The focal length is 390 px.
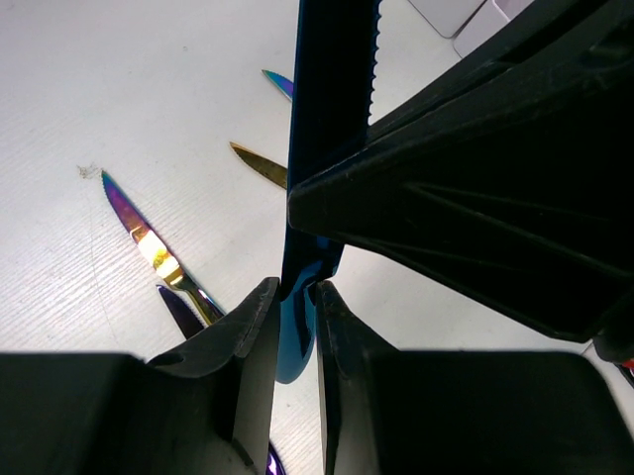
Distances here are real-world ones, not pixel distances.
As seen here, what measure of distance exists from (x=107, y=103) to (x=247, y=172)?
0.438 feet

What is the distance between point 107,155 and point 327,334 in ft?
1.027

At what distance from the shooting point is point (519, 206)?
8.2cm

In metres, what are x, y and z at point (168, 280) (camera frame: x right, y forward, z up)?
(-0.122, 0.328, -0.031)

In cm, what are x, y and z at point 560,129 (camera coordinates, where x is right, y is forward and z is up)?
(4.4, 6.9, 2.1)

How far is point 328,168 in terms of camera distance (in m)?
0.104

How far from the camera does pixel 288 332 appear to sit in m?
0.152

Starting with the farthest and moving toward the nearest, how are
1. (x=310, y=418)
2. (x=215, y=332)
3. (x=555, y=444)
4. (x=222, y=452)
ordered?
(x=310, y=418), (x=215, y=332), (x=222, y=452), (x=555, y=444)

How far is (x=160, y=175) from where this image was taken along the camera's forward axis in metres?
0.336

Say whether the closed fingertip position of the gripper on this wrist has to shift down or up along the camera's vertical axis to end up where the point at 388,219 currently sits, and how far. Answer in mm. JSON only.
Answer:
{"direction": "up", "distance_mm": 23}

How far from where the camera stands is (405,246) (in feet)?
0.331

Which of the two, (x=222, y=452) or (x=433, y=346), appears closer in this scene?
(x=222, y=452)

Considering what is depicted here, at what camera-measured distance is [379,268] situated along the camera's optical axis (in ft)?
1.191

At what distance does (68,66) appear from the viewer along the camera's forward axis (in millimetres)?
330

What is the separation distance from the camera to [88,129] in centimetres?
32.8

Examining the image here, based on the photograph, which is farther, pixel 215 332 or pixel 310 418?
pixel 310 418

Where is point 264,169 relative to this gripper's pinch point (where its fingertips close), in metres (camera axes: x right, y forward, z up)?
(-0.039, 0.201, 0.084)

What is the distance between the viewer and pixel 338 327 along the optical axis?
0.314ft

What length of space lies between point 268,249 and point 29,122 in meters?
0.227

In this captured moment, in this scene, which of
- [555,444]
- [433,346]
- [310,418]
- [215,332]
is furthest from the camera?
[433,346]

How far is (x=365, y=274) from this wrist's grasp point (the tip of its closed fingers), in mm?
218

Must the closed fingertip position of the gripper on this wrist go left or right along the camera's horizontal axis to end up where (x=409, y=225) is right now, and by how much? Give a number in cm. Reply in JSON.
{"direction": "right", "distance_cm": 2.9}

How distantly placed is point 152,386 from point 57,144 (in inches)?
14.04

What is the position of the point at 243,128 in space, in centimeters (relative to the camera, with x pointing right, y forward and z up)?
(-6.4, 35.2, 10.5)

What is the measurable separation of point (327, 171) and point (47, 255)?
30.8cm

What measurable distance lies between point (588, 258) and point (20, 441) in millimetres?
96

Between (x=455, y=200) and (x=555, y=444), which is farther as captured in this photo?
(x=455, y=200)
